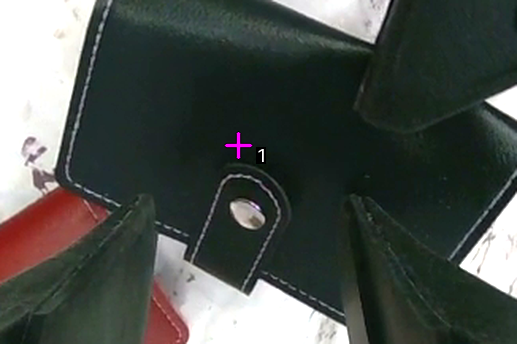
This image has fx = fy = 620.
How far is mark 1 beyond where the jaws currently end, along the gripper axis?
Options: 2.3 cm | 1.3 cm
1.3 cm
